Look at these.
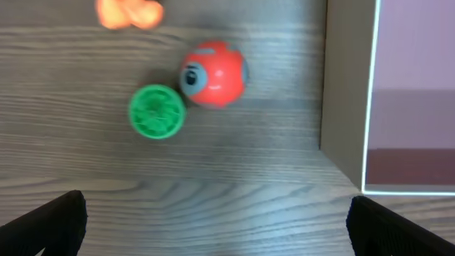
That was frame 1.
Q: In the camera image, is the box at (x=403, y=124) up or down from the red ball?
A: down
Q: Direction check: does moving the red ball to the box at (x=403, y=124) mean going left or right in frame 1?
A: right
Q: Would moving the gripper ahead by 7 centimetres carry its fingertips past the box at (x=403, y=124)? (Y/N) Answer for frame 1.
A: N
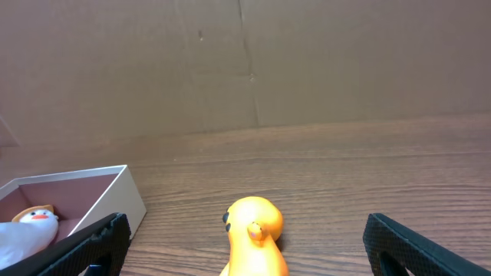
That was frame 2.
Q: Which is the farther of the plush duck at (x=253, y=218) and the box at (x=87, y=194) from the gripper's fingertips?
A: box
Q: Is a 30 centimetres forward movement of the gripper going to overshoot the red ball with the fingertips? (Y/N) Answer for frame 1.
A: Y
